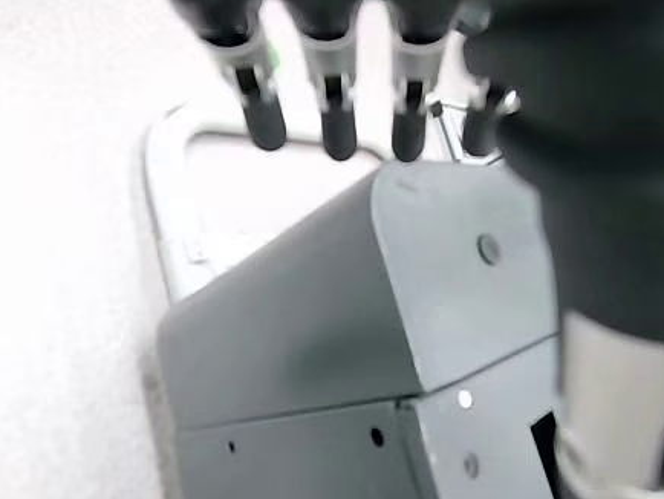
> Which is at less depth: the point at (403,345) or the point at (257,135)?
The point at (257,135)
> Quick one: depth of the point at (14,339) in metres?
0.500 m
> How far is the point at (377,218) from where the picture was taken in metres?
0.253 m
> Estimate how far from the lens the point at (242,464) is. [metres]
0.360 m
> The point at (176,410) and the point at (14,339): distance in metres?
0.174 m
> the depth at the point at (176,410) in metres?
0.458 m
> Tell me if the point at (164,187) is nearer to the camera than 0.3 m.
No
